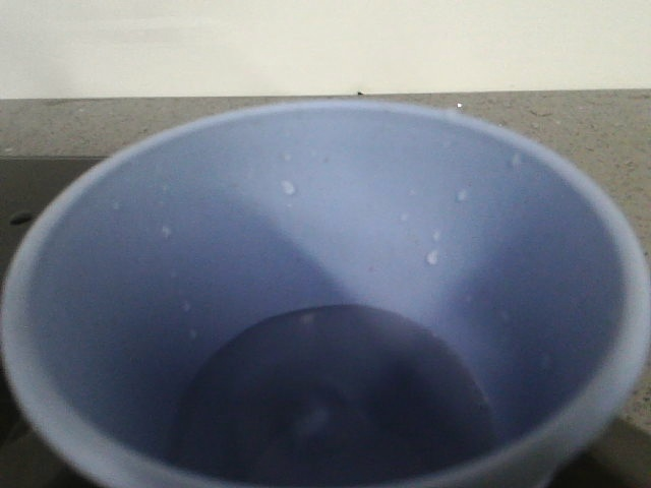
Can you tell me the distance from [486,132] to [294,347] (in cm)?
6.4

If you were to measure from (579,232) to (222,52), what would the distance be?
340 millimetres

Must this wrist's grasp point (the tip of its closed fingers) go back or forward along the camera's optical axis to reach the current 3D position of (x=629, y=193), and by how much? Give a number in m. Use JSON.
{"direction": "forward", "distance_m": 0.145}

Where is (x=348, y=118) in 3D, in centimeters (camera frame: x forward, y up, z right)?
(12.3, 2.8, 0.5)

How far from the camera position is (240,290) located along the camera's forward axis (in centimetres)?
10.9

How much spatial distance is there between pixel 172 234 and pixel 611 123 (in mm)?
321

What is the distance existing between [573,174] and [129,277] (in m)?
0.08

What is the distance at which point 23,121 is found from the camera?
0.37 m

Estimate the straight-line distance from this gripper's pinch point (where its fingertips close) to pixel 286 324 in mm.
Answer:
15

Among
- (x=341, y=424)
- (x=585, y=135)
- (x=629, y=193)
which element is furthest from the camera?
(x=585, y=135)

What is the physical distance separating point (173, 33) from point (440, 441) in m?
0.35

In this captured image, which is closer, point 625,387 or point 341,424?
point 625,387

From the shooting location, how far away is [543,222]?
8.6 centimetres

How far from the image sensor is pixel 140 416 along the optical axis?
0.08 m

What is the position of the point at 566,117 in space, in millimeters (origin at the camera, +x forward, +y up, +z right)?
(334, 77, 157)

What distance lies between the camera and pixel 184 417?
0.258 feet

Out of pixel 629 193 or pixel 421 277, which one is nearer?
pixel 421 277

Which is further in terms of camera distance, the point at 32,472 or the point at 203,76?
the point at 203,76

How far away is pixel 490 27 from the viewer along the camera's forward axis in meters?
0.34

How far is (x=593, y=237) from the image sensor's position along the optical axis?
0.08 metres

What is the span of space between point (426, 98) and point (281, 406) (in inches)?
12.03

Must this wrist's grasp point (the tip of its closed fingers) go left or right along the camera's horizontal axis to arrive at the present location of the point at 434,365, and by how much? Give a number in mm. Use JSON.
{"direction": "right", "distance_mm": 19}

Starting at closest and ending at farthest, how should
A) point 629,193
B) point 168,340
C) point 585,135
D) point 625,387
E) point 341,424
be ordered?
point 625,387 < point 168,340 < point 341,424 < point 629,193 < point 585,135

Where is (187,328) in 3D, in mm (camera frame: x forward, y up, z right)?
(99, -19, -28)

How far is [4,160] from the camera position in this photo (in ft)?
1.02

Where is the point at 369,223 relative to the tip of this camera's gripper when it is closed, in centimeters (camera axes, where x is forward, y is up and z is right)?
(1.7, 3.5, 1.0)

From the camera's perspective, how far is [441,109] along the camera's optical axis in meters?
0.35
